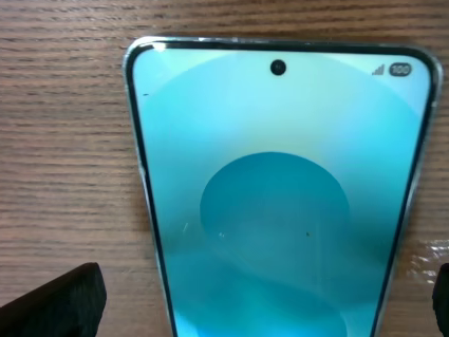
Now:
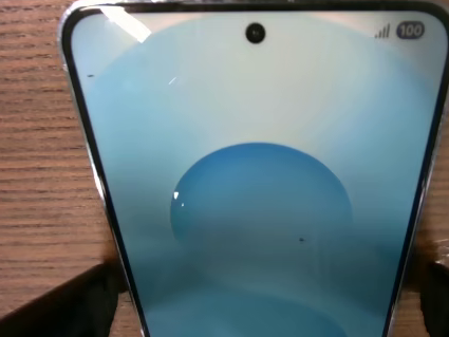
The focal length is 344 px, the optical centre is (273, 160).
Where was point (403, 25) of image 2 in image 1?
[394, 66]
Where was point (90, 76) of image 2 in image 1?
[145, 95]
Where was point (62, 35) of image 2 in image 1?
[127, 64]
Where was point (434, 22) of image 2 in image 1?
[419, 64]
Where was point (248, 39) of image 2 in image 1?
[272, 72]
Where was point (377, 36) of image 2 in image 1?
[374, 73]
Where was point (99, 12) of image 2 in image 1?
[157, 47]
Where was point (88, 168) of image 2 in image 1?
[132, 167]
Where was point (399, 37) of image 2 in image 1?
[391, 75]
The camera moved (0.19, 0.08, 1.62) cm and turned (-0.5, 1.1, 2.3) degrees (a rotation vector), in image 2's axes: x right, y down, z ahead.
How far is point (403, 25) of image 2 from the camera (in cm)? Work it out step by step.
Same point in image 1: (394, 66)
Lens distortion: small
With the camera's turn undone = (394, 66) rotated by (0.5, -1.1, -2.3) degrees = (383, 59)
Parallax in y = 59 − 25 = 34 px
Pixels from centre = 59 − 160 = -101 px
Depth = (focal length × move down − pixels from centre × move ahead) ÷ parallax = (344 × 0.08 − (-101) × 1.62) ÷ 34 = (27.52 − (-163.62)) ÷ 34 = 191.14 ÷ 34 = 5.6 cm
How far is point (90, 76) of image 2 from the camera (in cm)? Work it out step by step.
Same point in image 1: (145, 95)
Lens distortion: small
With the camera's turn undone = (145, 95) rotated by (0.5, -1.1, -2.3) degrees = (135, 97)
Parallax in x = 135 − 90 = 45 px
Pixels from centre = 135 − 273 = -138 px
Depth = (focal length × move right − pixels from centre × move ahead) ÷ parallax = (344 × 0.19 − (-138) × 1.62) ÷ 45 = (65.36 − (-223.56)) ÷ 45 = 288.92 ÷ 45 = 6.4 cm
